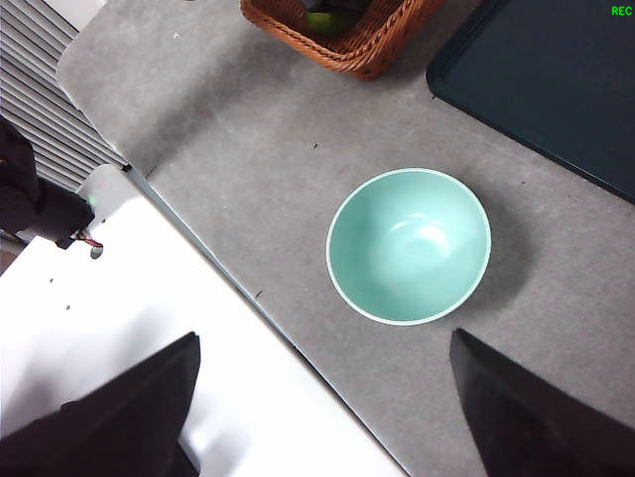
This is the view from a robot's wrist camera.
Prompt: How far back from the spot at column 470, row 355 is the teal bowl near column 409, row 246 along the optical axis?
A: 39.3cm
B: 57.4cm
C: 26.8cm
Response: C: 26.8cm

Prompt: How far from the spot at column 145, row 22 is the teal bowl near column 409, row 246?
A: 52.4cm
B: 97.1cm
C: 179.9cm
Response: A: 52.4cm

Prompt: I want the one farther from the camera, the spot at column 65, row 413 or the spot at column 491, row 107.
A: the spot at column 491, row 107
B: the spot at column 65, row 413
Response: A: the spot at column 491, row 107

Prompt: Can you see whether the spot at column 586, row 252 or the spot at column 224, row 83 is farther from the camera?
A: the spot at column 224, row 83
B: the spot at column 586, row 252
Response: A: the spot at column 224, row 83

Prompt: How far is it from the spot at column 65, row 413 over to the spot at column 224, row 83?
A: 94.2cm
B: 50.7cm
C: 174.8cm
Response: B: 50.7cm

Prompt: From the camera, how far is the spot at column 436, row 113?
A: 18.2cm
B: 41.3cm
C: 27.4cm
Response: B: 41.3cm

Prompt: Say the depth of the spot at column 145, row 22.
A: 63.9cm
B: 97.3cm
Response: A: 63.9cm

